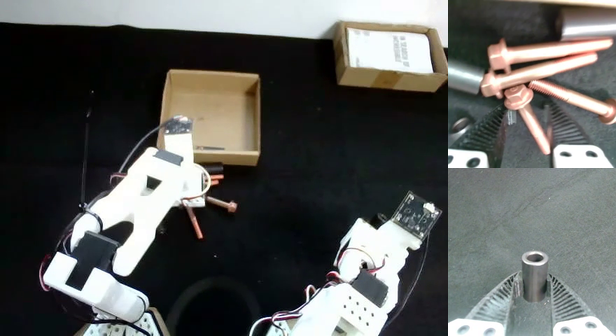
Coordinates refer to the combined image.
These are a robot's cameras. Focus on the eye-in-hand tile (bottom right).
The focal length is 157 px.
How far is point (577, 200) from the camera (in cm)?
20.5
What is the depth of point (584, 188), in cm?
21.2
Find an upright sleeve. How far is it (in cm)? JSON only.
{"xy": [535, 267], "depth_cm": 10.8}
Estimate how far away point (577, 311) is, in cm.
8.8
